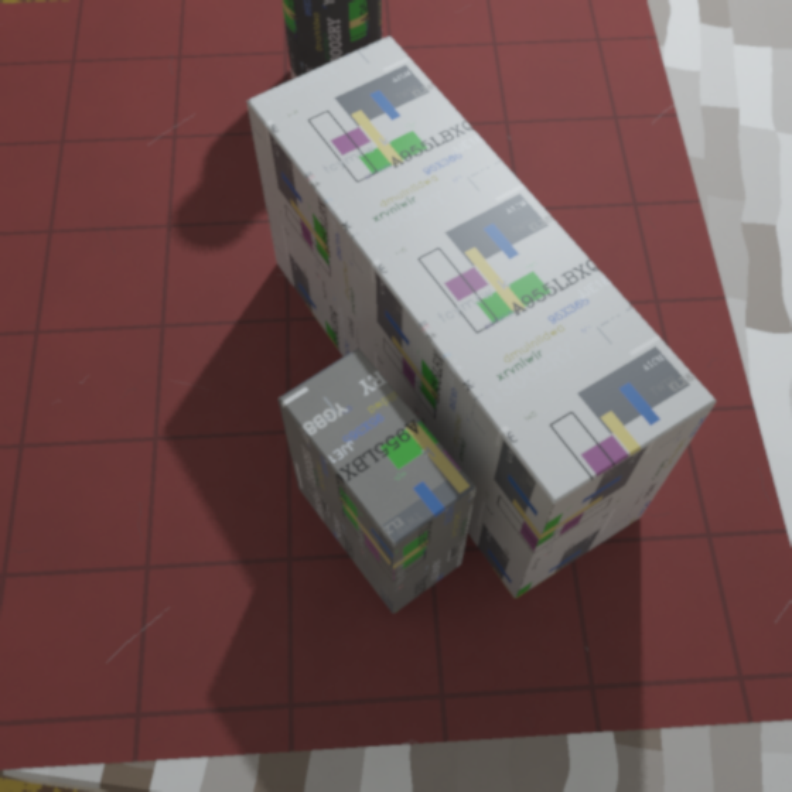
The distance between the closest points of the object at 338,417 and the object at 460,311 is 1.0 cm.
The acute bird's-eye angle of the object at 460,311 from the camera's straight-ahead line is 33°.
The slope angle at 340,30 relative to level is 90°.
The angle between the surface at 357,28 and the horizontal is 90°.
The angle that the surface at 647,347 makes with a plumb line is 90°.
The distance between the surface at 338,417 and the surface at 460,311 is 5.6 cm.
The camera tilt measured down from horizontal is 62°.
